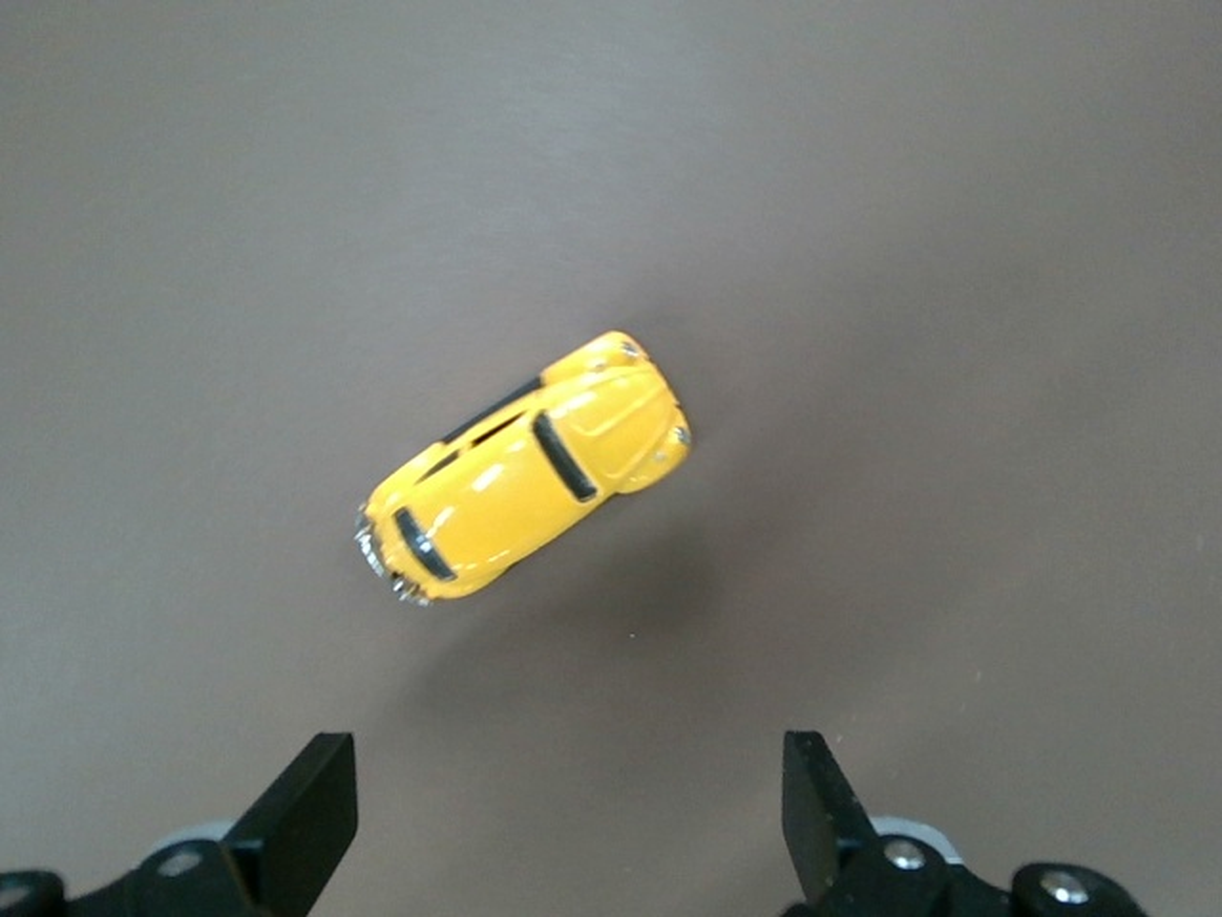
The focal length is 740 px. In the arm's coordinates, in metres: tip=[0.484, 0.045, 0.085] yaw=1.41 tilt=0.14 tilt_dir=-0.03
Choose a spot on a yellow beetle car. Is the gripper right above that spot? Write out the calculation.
Yellow beetle car: pixel (592, 430)
Going straight down, the gripper lands at: (581, 588)
Offset right in the image ~ 0.006 m
Offset up in the image ~ 0.060 m
Image right, in the arm's axes = (cos(yaw), sin(yaw)) = (cos(1.41), sin(1.41)) = (0.160, 0.987)
Image up, in the arm's axes = (-sin(yaw), cos(yaw)) = (-0.987, 0.160)
Move = offset right * image right + offset up * image up = 0.006 * (0.160, 0.987) + 0.060 * (-0.987, 0.160) = (-0.058, 0.016) m
Target = tip + move = (0.484, 0.045) + (-0.058, 0.016) = (0.426, 0.061) m
Distance to move = sqrt((-0.058)**2 + 0.016**2) = 0.060 m
Lined up (within 0.02 m)? 0.060 >= 0.02, so no
